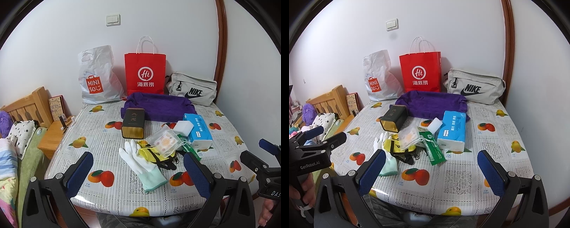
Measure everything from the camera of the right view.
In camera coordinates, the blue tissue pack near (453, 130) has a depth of 347mm.
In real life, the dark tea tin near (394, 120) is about 136mm long.
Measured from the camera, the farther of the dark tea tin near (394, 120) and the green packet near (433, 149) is the dark tea tin.
